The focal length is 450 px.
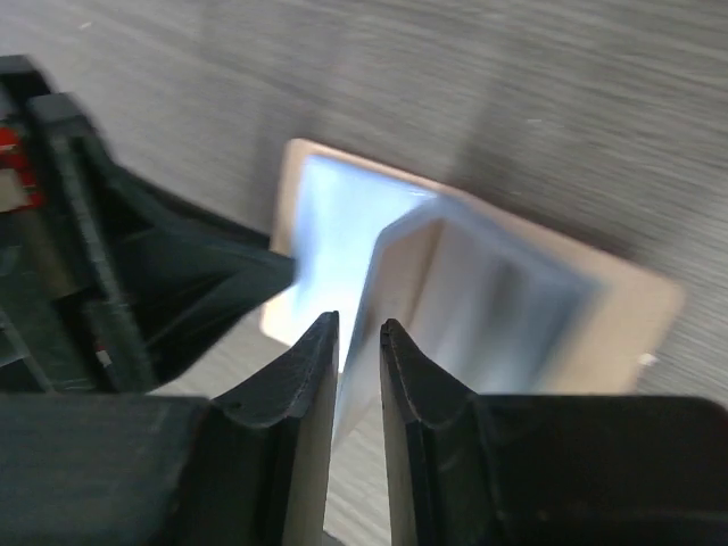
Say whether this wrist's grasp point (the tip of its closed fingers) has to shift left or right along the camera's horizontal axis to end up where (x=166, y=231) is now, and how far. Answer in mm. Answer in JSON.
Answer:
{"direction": "left", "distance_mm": 60}

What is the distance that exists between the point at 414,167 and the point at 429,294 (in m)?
0.052

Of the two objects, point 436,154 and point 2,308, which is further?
point 436,154

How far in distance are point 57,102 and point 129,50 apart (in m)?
0.151

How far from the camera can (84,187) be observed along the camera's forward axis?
0.109m

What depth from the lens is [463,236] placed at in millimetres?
172

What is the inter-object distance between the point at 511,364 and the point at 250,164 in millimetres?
149

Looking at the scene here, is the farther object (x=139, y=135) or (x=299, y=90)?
(x=139, y=135)

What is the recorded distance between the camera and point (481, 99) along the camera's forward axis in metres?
0.161

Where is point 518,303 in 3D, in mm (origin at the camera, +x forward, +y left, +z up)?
(171, -59, -12)

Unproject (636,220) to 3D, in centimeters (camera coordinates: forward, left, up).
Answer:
(15.0, -9.2, 1.8)

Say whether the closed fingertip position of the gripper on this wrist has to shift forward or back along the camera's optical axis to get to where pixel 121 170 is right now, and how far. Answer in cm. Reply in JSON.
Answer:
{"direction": "back", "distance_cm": 3.3}

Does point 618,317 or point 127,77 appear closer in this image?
point 618,317

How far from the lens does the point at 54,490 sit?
0.031m

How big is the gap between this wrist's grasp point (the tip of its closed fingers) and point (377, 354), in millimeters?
47

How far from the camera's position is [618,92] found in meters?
0.142

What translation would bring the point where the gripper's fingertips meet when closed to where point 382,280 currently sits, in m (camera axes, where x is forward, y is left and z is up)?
(0.030, -0.010, 0.015)

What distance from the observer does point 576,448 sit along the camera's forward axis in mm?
32

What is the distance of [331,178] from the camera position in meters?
0.194

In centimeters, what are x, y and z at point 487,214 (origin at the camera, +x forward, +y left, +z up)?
(17.0, -4.7, 2.2)

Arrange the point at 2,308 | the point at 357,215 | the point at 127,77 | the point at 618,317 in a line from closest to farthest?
the point at 2,308 < the point at 618,317 < the point at 357,215 < the point at 127,77

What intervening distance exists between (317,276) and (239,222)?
0.053m

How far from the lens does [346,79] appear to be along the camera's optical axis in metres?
0.181

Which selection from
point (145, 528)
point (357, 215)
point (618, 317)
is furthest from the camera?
point (357, 215)

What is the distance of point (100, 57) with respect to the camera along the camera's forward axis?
0.786 feet

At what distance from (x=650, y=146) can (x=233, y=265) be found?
15.2 cm

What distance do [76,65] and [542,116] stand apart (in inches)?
9.93
